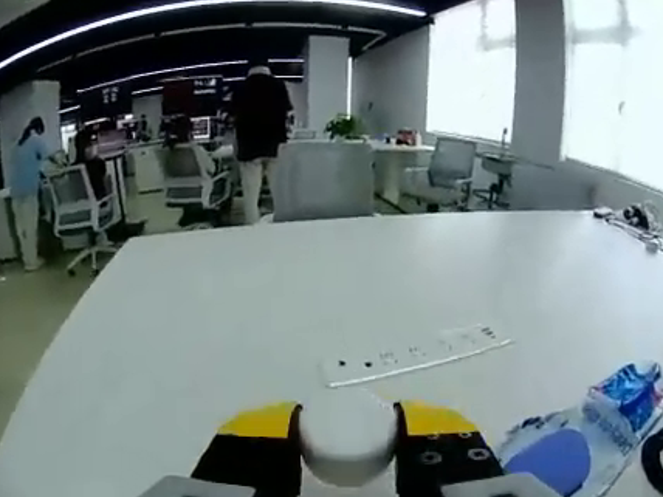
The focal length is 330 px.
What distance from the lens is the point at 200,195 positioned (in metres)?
2.491

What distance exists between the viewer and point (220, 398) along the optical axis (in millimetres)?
331

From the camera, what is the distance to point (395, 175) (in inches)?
138.38

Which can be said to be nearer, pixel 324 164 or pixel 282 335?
pixel 282 335

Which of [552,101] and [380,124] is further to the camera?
[380,124]

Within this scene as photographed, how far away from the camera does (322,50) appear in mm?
5079

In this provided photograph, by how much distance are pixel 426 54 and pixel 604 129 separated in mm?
3066

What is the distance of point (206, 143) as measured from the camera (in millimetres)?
2843

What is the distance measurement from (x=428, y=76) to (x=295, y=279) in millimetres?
4540

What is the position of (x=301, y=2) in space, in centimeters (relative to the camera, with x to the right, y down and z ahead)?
(-48.3, -353.9, 370.6)

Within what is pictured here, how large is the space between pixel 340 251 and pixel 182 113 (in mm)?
2814

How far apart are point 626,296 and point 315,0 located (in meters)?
4.460

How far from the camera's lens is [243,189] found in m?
2.576

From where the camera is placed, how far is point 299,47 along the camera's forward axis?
5421 millimetres

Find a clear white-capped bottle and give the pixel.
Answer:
[349,488]

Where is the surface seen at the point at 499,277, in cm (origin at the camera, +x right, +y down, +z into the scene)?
(33.8, 5.8, 59.6)

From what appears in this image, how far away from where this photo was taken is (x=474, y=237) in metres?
0.806

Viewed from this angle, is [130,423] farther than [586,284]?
No
